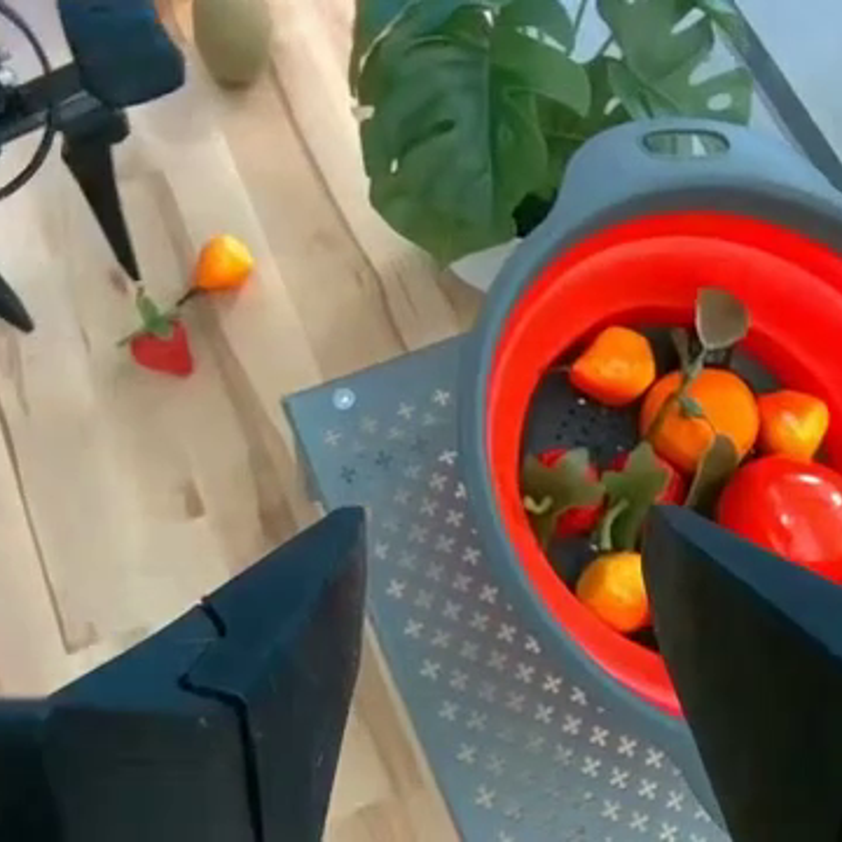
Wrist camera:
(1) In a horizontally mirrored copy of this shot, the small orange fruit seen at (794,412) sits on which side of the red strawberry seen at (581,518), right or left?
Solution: left
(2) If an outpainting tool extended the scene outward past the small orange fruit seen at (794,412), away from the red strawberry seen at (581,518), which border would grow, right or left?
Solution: right
